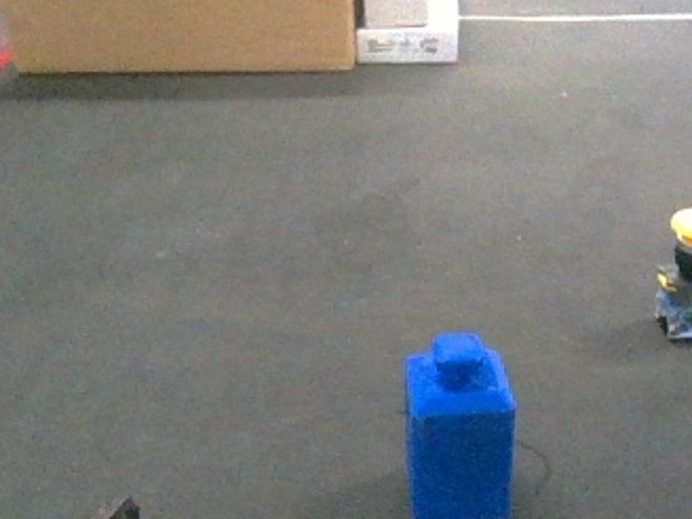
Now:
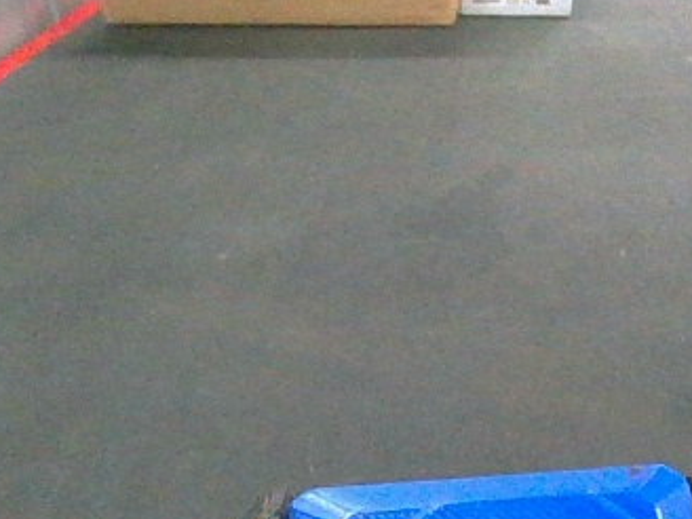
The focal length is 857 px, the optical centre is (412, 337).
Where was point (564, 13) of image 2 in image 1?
[451, 60]
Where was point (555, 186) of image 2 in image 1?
[455, 192]
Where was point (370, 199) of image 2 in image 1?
[290, 206]
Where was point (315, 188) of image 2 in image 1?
[238, 200]
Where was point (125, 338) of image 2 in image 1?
[74, 321]
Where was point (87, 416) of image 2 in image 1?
[47, 382]
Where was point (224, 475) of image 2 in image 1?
[183, 418]
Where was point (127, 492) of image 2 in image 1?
[94, 436]
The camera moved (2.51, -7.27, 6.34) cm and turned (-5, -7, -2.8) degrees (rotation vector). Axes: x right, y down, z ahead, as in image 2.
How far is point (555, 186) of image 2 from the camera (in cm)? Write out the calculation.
Same point in image 1: (455, 192)
Lens distortion: small
With the camera's turn undone = (455, 192) rotated by (5, 7, 2.8) degrees = (572, 116)
Shift in y = 116 - 186 = -70 px
Pixels from centre = 116 - 337 = -221 px
Depth = (focal length * move down - pixels from centre * move ahead) / shift = (857 * (-7.27) - (-221) * 6.34) / (-70) = (-6230.39 - (-1401.14)) / (-70) = -4829.25 / (-70) = 69.0 cm
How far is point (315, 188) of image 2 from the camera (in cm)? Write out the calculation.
Same point in image 1: (238, 200)
Lens distortion: small
With the camera's turn undone = (238, 200) rotated by (5, 7, 2.8) degrees = (351, 119)
Shift in y = 119 - 188 = -69 px
Pixels from centre = 119 - 337 = -218 px
Depth = (focal length * move down - pixels from centre * move ahead) / shift = (857 * (-7.27) - (-218) * 6.34) / (-69) = (-6230.39 - (-1382.12)) / (-69) = -4848.27 / (-69) = 70.3 cm
